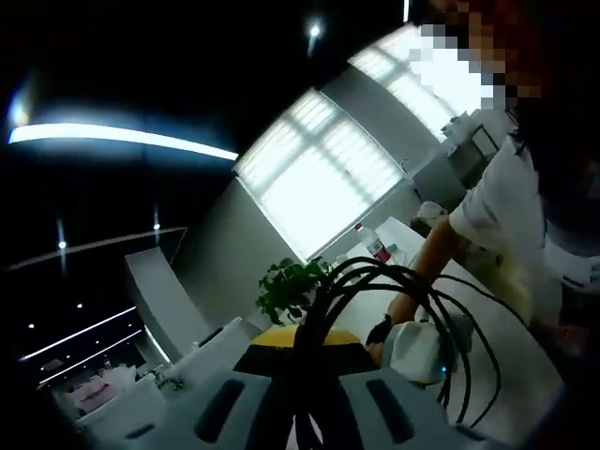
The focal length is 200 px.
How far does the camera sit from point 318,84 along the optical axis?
7.601 feet

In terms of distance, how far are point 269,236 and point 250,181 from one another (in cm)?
89.4

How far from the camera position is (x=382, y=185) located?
2.315 metres

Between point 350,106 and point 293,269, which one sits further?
point 350,106

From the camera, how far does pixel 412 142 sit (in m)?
2.056

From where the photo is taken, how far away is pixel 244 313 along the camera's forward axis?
10.404 ft

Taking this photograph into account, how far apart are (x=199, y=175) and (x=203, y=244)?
134.3 centimetres

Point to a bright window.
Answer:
(319, 173)

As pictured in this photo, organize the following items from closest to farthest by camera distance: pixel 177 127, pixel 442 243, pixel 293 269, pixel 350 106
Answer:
pixel 442 243 < pixel 293 269 < pixel 177 127 < pixel 350 106

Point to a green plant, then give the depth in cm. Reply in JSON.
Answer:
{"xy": [291, 286], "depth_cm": 92.7}

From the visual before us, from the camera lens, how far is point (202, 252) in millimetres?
3336

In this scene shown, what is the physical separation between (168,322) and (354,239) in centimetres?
282.0

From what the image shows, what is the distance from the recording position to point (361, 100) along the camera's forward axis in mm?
2180

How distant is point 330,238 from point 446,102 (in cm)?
259.7

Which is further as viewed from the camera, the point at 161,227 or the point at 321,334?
the point at 161,227

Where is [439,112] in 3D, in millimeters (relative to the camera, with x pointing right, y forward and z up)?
(1772, 1850, 1535)

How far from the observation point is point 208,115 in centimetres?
190.8

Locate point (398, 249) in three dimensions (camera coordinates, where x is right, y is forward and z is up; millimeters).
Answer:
(435, 854, -103)

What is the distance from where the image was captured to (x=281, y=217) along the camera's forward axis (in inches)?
109.65
